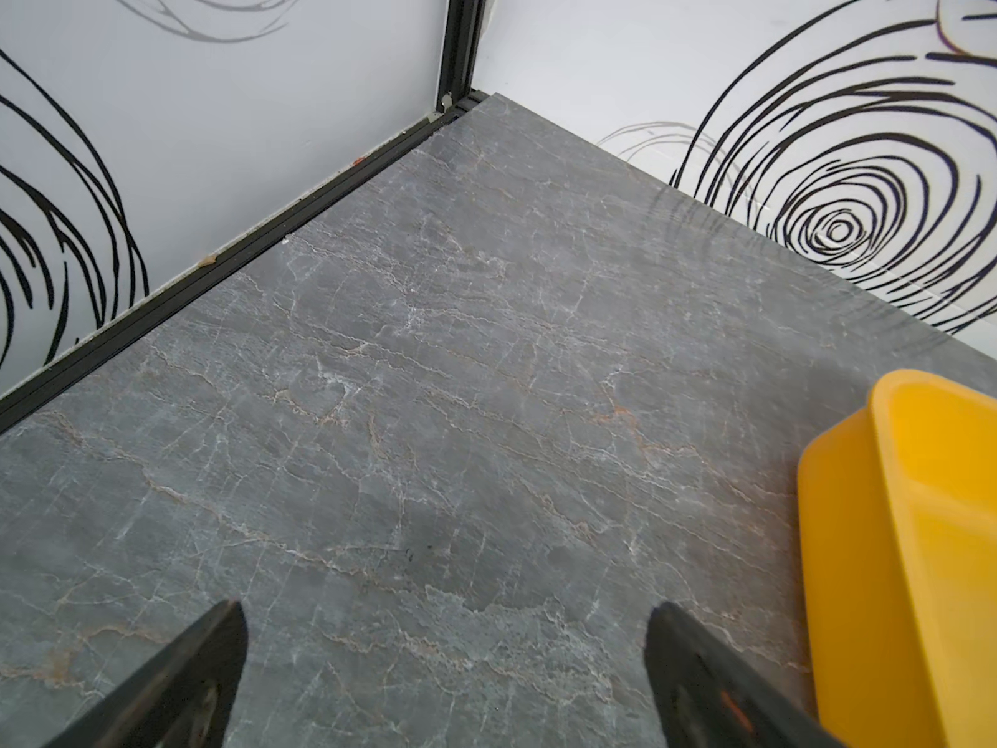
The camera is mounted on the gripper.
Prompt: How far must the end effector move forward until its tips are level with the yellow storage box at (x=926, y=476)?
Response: 5.9 inches

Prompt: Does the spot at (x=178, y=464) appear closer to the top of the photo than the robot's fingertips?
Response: yes

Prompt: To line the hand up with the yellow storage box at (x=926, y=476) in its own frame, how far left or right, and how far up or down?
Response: 12.2 inches right, 3.4 inches down

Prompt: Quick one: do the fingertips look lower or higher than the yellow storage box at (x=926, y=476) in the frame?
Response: lower

